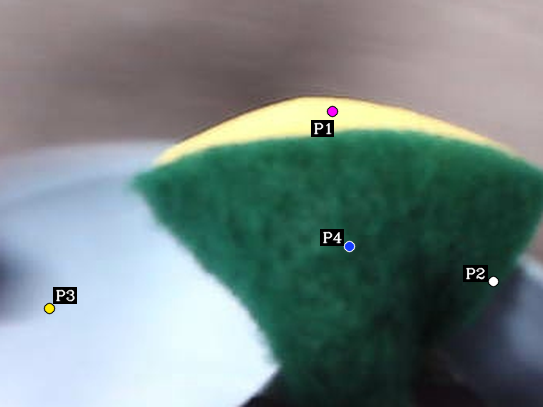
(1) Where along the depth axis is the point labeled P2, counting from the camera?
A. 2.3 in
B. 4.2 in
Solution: B
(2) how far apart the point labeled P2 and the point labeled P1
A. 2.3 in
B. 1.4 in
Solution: B
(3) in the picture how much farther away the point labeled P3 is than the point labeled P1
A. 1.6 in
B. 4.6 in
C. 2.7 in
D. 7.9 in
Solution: B
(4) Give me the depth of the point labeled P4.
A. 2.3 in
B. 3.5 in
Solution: B
